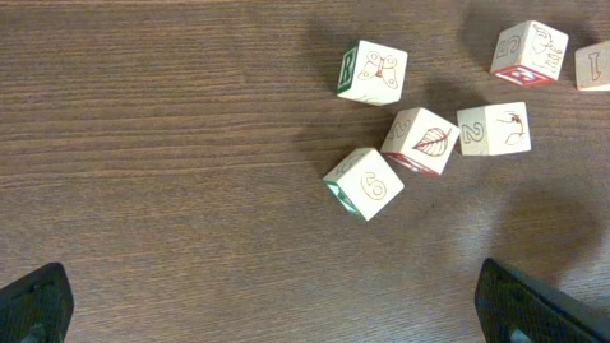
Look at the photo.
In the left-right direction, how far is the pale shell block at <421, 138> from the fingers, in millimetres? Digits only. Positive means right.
85

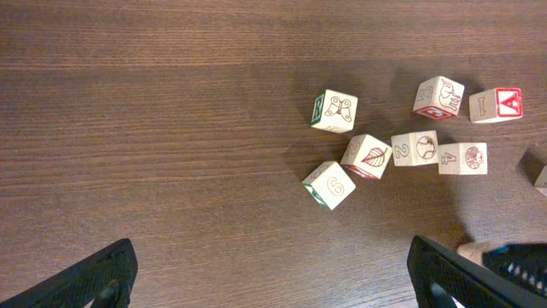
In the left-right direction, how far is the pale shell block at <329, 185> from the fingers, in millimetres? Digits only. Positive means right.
48

